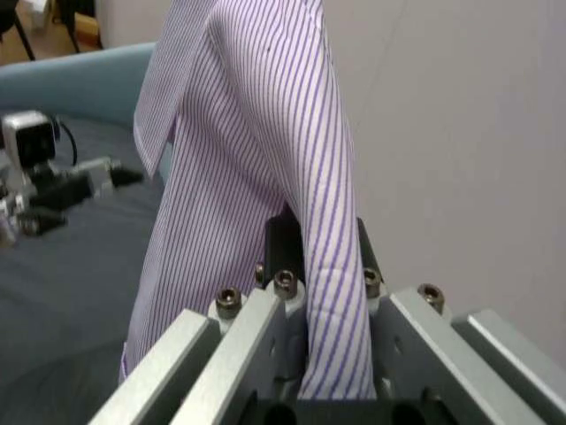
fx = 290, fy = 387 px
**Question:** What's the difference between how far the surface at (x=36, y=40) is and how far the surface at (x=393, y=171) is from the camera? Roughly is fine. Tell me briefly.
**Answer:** Around 158 cm, I think.

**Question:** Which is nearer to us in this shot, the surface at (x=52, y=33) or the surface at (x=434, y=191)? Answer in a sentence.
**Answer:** The surface at (x=434, y=191) is closer to the camera.

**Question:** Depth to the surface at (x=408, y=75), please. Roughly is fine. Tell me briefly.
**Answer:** Looks like 58 cm.

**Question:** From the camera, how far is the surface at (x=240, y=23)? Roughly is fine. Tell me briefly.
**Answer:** Approximately 13 cm.

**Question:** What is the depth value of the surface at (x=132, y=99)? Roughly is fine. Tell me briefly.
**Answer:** Looks like 141 cm.

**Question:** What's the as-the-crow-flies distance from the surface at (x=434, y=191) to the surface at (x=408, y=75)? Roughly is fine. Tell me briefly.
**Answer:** About 18 cm, straight-line.

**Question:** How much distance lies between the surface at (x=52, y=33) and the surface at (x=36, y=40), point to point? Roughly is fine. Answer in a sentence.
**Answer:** My estimate is 19 cm.

